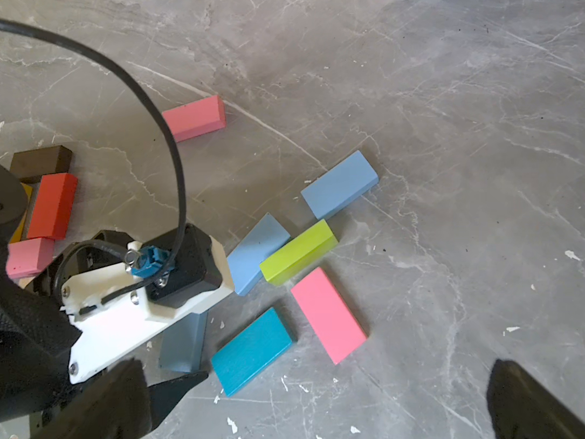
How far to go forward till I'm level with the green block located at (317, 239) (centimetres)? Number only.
16.3

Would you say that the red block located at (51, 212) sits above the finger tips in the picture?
Yes.

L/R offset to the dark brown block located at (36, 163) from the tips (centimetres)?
left 28.1

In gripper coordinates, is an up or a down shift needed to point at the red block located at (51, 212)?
down

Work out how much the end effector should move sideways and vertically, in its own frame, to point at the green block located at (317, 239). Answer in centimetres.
right 0.5, then down 7.7

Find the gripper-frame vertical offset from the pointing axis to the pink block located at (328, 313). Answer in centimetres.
down 12.0

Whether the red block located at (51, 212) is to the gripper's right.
No.

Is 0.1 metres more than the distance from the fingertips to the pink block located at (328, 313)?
No.

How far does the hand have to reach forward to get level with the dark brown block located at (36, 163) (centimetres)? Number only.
27.2

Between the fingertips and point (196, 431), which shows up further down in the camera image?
Point (196, 431).

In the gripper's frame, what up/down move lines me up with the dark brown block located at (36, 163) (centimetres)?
down 7.0

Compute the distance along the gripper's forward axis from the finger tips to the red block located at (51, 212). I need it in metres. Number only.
0.228

